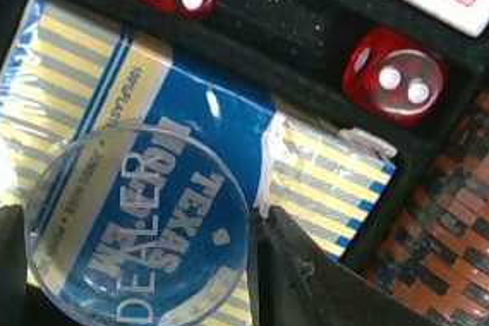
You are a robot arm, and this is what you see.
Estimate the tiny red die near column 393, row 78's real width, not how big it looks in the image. 0.021 m
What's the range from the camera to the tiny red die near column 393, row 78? 0.149 m
